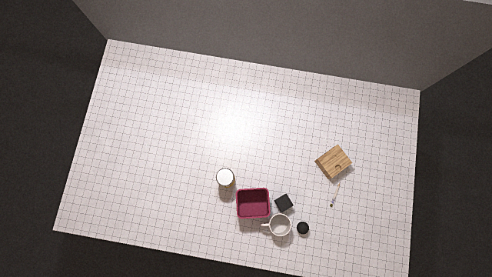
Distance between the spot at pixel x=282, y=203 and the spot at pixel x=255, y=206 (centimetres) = 11.0
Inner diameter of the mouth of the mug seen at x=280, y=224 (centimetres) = 7.4
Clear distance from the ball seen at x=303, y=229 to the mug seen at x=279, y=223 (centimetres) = 3.0
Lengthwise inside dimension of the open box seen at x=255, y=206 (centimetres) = 11.0
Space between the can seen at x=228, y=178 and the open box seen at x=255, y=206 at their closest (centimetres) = 3.1
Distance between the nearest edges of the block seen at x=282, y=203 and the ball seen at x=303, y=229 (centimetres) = 6.6
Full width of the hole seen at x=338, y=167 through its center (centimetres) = 2.4
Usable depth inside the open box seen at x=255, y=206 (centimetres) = 9.4
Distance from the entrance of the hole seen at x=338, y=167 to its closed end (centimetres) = 1.2
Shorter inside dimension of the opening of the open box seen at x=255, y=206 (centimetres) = 9.5
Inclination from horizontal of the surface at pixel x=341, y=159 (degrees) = 0
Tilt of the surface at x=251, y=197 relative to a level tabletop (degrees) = 0
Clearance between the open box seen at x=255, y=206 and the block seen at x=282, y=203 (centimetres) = 2.5
